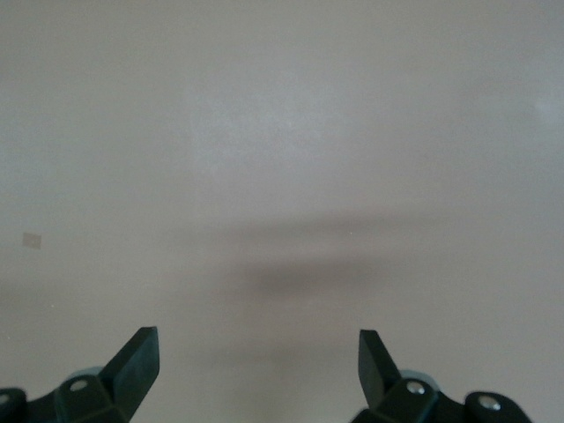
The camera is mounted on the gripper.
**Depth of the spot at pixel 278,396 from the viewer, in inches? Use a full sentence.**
The camera sees the spot at pixel 278,396 at a depth of 23.2 inches.

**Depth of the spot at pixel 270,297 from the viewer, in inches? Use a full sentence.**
The camera sees the spot at pixel 270,297 at a depth of 22.3 inches.

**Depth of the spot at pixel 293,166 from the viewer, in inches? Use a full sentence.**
The camera sees the spot at pixel 293,166 at a depth of 21.4 inches.

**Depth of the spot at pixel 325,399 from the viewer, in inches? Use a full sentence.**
The camera sees the spot at pixel 325,399 at a depth of 23.1 inches.

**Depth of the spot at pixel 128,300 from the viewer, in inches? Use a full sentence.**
The camera sees the spot at pixel 128,300 at a depth of 22.5 inches.

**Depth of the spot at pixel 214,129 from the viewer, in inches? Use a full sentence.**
The camera sees the spot at pixel 214,129 at a depth of 21.2 inches.

